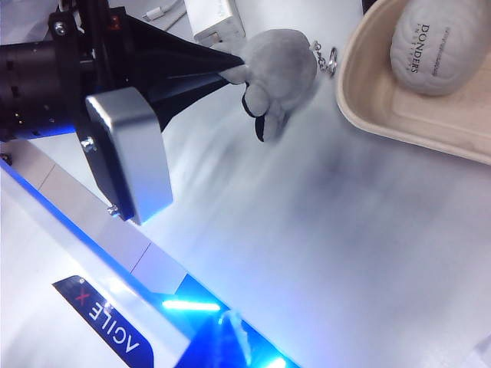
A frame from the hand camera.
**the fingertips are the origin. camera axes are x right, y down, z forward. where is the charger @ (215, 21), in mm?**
-22, -186, 227

